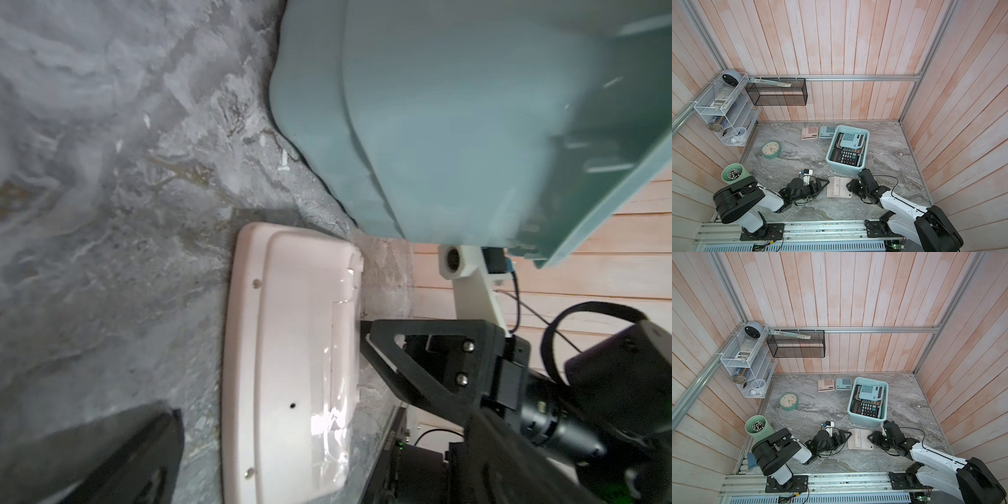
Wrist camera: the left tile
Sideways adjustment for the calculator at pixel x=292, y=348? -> 14 millimetres left
